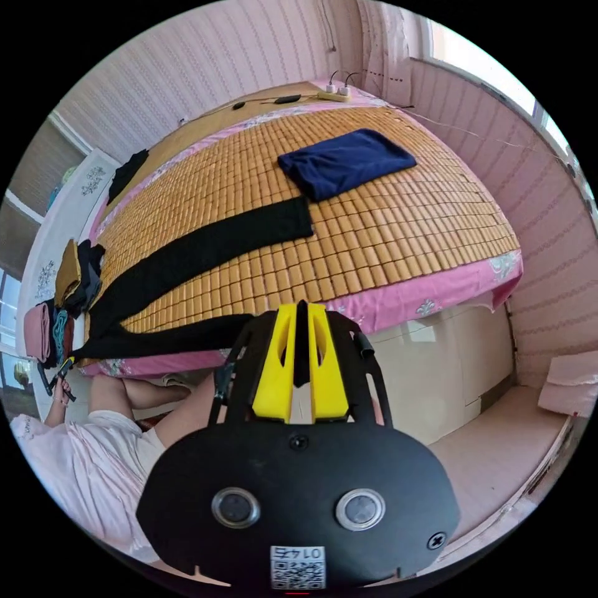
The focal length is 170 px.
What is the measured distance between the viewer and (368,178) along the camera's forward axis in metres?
0.365

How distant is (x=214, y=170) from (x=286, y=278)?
0.571 meters

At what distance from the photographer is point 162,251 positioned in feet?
1.440

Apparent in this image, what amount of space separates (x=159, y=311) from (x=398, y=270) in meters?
0.619

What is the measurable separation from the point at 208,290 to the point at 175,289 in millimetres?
127

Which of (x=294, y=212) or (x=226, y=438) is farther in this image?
(x=294, y=212)

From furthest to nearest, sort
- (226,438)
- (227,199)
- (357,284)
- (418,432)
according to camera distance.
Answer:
1. (418,432)
2. (227,199)
3. (357,284)
4. (226,438)

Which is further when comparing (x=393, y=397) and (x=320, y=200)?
(x=393, y=397)

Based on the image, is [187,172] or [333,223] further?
[187,172]

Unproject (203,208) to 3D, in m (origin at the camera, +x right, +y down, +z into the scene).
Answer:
(-0.312, -0.311, 0.460)

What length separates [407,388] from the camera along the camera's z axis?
0.777 m

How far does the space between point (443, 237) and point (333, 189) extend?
0.290 m

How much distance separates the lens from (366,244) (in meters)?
0.344

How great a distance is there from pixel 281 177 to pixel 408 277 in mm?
437

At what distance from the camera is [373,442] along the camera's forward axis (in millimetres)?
42

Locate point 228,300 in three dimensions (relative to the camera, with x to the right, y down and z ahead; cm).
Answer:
(-16.0, -1.1, 37.2)

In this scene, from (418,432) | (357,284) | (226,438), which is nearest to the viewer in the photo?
(226,438)

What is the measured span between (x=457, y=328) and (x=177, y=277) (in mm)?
1333

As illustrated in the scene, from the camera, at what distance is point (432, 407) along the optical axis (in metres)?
0.724

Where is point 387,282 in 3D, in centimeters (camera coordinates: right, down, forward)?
(17.1, -4.6, 32.0)

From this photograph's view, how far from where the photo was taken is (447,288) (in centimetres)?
30.3

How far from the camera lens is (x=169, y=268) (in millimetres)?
414

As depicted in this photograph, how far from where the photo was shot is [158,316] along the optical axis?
1.319ft
